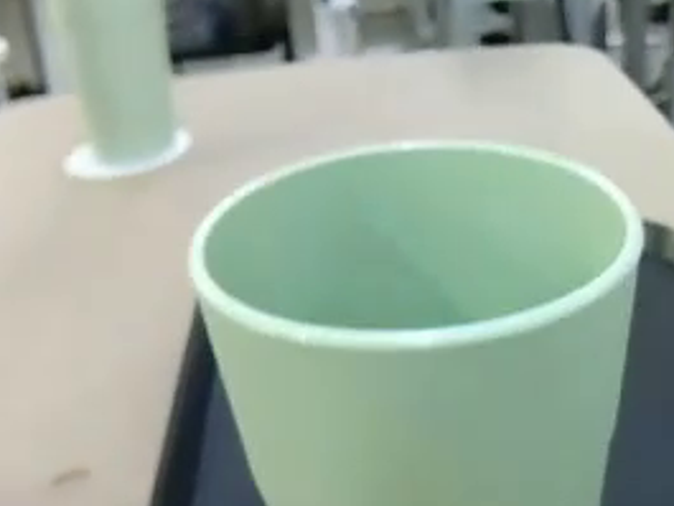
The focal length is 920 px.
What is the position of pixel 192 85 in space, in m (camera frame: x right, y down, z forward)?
(-0.136, -0.157, 0.848)

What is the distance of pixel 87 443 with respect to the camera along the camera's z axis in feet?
1.277

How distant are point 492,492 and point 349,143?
0.524m

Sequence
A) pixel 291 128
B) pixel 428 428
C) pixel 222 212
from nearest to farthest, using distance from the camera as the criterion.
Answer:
pixel 428 428 < pixel 222 212 < pixel 291 128

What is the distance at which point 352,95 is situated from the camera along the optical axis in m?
0.762

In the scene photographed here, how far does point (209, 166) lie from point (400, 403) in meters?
0.536

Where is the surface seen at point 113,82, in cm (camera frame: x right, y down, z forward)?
(-16.1, -12.2, 64.3)

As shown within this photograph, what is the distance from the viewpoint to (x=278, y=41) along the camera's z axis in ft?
9.676

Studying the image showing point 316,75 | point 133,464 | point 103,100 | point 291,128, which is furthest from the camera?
point 316,75

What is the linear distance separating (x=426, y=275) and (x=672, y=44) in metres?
2.014

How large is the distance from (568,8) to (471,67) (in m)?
1.187

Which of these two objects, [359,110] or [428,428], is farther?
[359,110]

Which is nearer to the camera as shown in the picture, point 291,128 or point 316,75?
point 291,128

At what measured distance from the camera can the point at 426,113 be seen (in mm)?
702

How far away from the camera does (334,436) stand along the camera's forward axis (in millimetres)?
151

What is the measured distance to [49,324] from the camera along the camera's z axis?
1.598 feet

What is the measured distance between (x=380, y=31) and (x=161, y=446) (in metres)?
2.492

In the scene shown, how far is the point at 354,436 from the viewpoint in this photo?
5.86 inches

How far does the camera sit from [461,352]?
0.137m

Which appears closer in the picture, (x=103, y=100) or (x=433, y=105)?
(x=103, y=100)

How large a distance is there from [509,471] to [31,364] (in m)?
0.353

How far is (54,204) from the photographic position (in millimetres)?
636

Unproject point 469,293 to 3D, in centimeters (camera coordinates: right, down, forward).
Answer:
(3.1, 1.0, 21.8)
